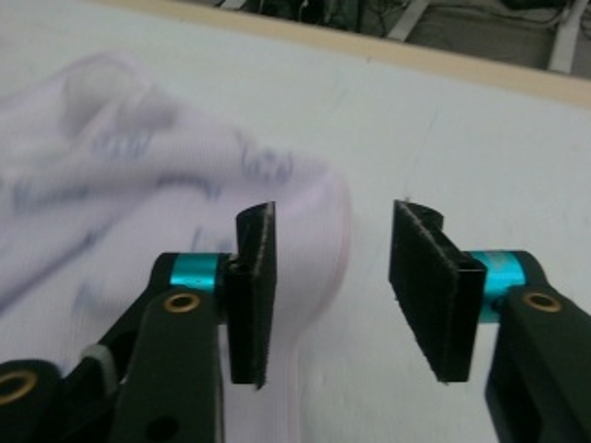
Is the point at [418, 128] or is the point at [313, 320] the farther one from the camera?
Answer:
Between the point at [313, 320] and the point at [418, 128], the one that lies farther from the camera is the point at [418, 128].
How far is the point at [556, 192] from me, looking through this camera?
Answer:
Seen from the camera, the point at [556, 192] lies at a depth of 24.0cm.
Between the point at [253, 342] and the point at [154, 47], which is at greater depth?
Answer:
Measured from the camera, the farther of the point at [253, 342] and the point at [154, 47] is the point at [154, 47].
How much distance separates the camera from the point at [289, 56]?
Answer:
The point at [289, 56] is at a depth of 34.9cm.
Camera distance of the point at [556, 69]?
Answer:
In camera coordinates, the point at [556, 69] has a depth of 134.7cm.
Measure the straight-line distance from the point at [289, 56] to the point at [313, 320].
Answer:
From the point at [289, 56] to the point at [313, 320] it is 24.7cm.
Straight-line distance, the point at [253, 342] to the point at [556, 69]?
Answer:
The real-world distance between the point at [253, 342] and the point at [556, 69] is approximately 164.2cm.
